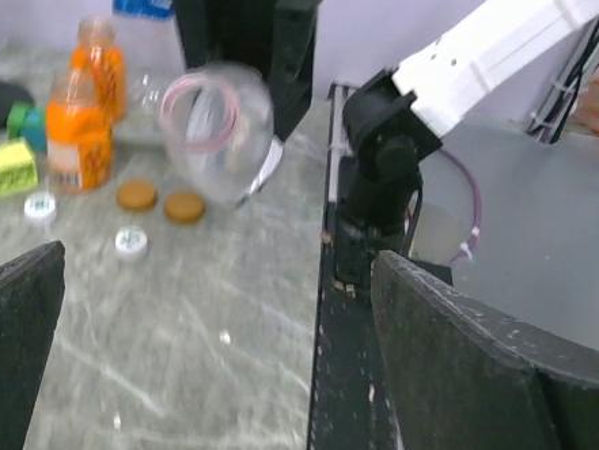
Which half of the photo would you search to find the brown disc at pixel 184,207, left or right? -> Left
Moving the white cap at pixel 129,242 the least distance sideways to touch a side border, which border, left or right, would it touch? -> Left
